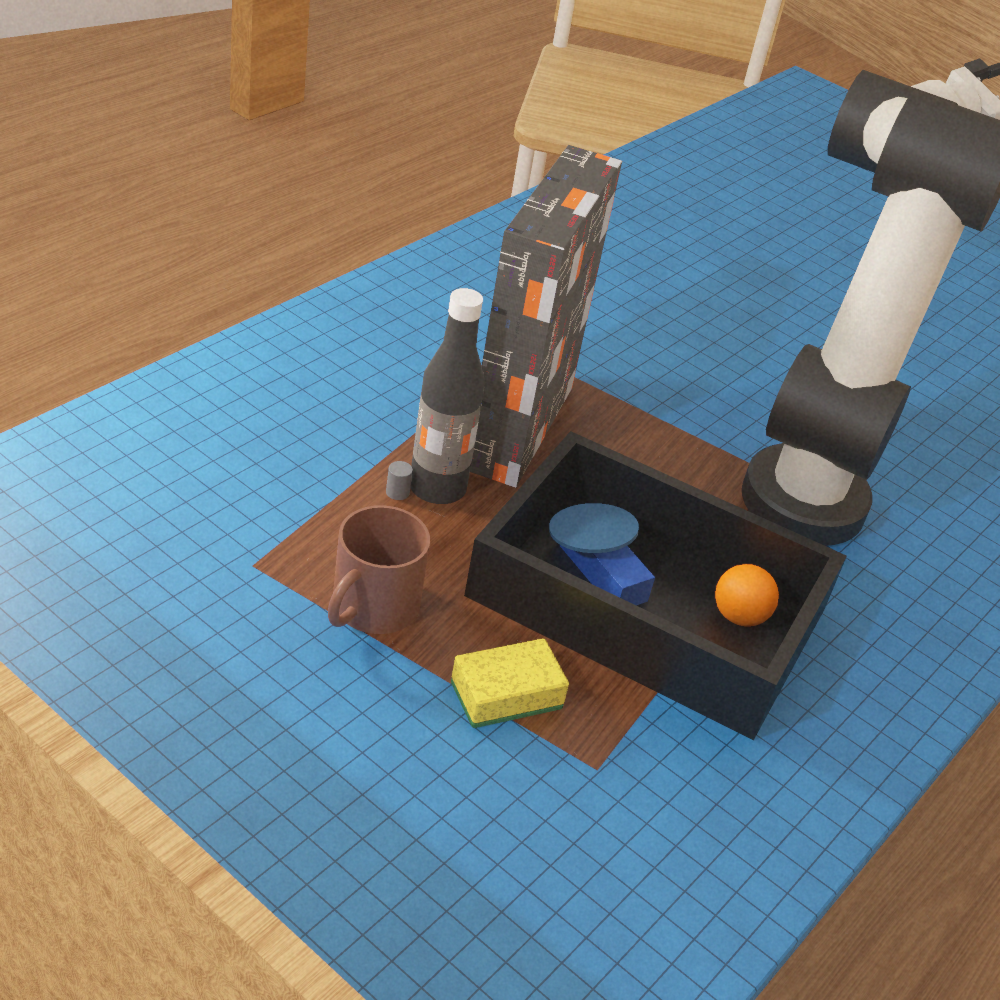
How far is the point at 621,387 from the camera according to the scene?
165.3 centimetres

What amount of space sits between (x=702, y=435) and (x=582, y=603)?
0.388 metres

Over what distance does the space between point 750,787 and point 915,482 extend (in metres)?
0.511

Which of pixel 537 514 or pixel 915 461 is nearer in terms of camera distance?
pixel 537 514

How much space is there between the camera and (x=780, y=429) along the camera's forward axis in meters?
1.442

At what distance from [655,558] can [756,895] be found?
15.19 inches

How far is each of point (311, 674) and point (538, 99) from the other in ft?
5.333

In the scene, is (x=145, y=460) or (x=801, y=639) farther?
(x=145, y=460)

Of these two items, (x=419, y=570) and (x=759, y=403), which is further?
(x=759, y=403)

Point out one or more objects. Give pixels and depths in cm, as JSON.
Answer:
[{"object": "bottle", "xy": [450, 406], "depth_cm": 137.3}, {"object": "sponge", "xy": [509, 682], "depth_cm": 124.2}]

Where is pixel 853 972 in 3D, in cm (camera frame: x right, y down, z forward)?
(46.1, 61.6, 186.8)

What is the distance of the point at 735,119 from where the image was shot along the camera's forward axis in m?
2.227

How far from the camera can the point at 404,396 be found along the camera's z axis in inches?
62.25

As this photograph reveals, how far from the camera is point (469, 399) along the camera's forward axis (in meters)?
1.373

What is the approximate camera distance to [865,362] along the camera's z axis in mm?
1400

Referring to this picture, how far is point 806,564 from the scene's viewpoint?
1.383m

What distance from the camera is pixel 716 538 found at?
4.659 feet

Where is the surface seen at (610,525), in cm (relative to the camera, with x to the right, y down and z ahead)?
(10.7, 2.5, 138.9)
